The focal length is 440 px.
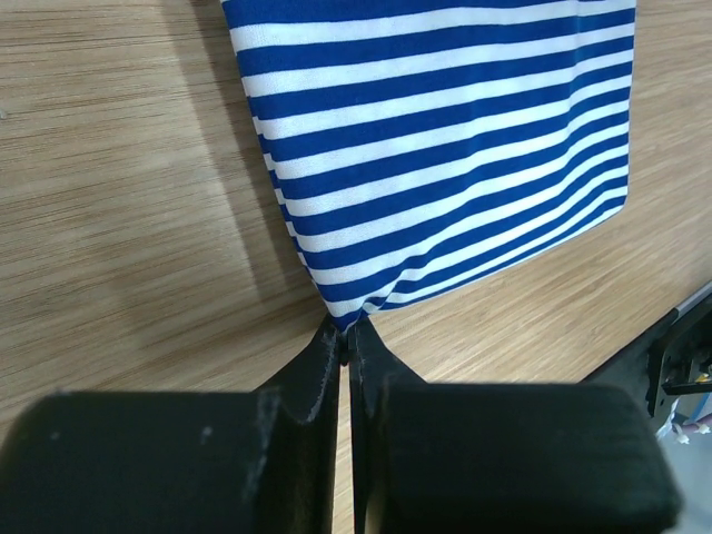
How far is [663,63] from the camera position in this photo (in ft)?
0.771

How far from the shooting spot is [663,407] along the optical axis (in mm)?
345

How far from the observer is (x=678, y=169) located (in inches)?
10.92

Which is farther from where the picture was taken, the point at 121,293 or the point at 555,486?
the point at 121,293

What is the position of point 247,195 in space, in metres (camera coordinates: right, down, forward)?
(-0.031, -0.021, 0.124)

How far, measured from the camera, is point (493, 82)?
151mm

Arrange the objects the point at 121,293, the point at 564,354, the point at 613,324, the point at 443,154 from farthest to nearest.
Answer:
the point at 613,324 > the point at 564,354 > the point at 443,154 > the point at 121,293

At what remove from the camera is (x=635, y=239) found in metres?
0.268

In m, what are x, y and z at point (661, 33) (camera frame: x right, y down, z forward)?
(0.159, -0.123, 0.226)

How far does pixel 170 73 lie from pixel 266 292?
65 mm

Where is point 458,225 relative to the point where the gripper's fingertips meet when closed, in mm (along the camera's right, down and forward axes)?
(40, -34, 10)

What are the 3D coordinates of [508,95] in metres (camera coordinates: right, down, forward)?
(0.055, -0.063, 0.157)

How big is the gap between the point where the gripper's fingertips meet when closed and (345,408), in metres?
0.038

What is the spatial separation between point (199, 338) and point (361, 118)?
7.8 centimetres

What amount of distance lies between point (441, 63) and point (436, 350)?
0.368ft

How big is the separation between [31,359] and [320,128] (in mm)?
92

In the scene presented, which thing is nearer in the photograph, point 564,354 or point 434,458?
point 434,458

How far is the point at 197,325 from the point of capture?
0.411 feet

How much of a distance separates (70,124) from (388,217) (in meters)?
0.086

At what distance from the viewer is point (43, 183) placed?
3.82 inches

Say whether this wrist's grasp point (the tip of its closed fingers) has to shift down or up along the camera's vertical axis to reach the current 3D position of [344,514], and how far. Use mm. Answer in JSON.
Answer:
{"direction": "down", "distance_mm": 84}

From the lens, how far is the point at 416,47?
12.7 centimetres

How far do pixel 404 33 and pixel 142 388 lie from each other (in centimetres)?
12.4

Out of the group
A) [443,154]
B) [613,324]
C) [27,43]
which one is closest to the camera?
[27,43]

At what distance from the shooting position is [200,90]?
110 millimetres

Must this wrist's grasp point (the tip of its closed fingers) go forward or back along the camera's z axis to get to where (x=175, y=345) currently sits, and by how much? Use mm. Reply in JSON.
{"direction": "back", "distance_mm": 26}
